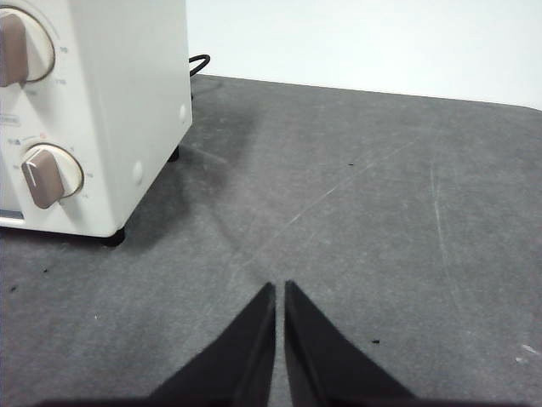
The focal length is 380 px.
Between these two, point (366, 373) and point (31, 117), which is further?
point (31, 117)

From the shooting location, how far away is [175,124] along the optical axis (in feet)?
1.213

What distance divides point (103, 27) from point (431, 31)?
1.819 ft

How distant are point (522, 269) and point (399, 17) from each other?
0.455 m

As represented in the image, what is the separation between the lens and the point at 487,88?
0.646 metres

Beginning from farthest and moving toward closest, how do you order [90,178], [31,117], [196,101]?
[196,101] → [90,178] → [31,117]

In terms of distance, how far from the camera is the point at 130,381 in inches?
8.45

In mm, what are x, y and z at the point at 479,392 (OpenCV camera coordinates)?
(121, 110, 221)

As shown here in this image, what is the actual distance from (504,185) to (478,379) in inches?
10.82

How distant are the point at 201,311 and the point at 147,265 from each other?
0.061m

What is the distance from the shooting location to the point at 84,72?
20.9 centimetres

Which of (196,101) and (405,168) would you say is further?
(196,101)

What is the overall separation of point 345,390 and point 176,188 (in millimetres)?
330

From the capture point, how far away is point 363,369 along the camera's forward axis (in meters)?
0.073

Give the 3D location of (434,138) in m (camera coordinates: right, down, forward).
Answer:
(0.225, -0.090, 0.526)

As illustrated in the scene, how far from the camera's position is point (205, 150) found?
1.471 ft

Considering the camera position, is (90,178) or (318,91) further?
(318,91)

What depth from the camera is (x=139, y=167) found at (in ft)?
0.961

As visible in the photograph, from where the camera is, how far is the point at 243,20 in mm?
634

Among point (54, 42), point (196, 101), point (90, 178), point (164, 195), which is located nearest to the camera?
point (54, 42)

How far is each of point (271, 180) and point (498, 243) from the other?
219mm

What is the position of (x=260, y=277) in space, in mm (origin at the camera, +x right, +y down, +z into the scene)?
(-8, 55, 287)

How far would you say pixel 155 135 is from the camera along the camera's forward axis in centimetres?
32.0
